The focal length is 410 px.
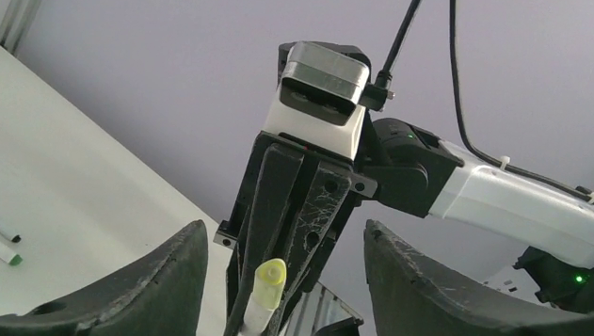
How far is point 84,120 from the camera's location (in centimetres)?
71.6

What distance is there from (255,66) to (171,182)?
11.07 inches

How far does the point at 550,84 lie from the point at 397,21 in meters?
0.259

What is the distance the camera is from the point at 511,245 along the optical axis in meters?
0.716

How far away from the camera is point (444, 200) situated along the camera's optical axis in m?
0.337

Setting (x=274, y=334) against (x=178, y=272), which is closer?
(x=178, y=272)

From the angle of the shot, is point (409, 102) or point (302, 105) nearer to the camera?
point (302, 105)

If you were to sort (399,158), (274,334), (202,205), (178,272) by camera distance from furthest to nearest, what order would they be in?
(202,205), (399,158), (274,334), (178,272)

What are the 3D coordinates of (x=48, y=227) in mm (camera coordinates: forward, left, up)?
(489, 307, -73)

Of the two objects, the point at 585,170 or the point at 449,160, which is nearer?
the point at 449,160

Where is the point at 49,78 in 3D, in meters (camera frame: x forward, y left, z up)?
(0.780, 0.483, 0.174)

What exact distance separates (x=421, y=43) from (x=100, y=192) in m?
0.551

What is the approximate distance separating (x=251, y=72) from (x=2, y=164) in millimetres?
398

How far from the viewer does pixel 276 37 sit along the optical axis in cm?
69.1

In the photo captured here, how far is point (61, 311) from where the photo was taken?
69mm

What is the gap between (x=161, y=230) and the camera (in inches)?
24.56

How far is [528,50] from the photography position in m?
0.635

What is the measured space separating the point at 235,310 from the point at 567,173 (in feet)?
2.178

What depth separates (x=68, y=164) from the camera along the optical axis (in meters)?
0.600

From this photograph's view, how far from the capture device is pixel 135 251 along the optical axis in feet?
1.810

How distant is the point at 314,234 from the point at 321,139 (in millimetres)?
56

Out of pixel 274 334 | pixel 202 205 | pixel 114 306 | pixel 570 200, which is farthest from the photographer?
pixel 202 205

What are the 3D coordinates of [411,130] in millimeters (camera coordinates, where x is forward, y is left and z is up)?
(361, -102, 33)
